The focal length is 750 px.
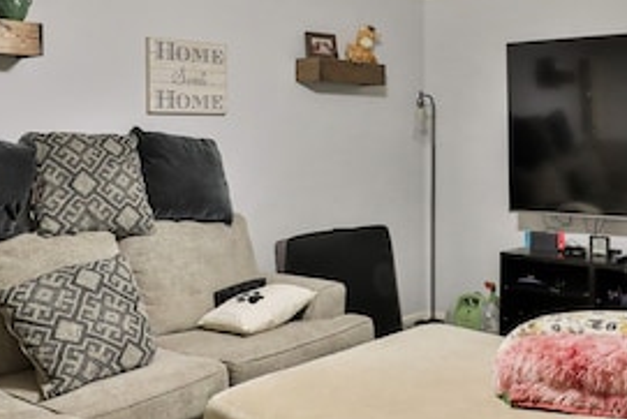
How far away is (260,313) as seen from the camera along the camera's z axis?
3247mm

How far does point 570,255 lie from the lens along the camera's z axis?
4241 millimetres

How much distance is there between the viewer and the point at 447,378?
252 cm

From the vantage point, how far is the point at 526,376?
2.29 meters

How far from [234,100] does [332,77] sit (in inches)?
24.7

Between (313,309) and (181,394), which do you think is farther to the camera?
(313,309)

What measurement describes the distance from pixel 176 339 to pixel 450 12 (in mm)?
2989

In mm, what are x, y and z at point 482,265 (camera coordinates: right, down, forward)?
(1130, 361, 4969)

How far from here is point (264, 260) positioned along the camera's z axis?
4199 millimetres

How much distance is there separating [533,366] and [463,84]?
9.80 ft

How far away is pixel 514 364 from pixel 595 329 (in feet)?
1.11

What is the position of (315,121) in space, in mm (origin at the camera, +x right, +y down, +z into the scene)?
(22, -528, 4439)

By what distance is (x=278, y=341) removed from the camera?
10.3ft

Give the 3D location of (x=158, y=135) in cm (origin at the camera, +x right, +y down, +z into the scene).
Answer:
(-71, -35, 353)

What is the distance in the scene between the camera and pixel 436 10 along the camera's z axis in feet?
16.6

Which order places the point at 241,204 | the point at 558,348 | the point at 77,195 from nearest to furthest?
the point at 558,348 < the point at 77,195 < the point at 241,204

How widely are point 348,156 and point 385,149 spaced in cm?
36

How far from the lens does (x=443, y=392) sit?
2.39 meters

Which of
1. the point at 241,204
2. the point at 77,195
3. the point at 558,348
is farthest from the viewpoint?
the point at 241,204

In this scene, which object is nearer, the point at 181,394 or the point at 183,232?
the point at 181,394

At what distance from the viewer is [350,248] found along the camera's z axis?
442 centimetres

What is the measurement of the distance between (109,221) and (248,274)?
0.75 metres

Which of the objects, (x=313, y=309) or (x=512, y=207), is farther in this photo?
(x=512, y=207)
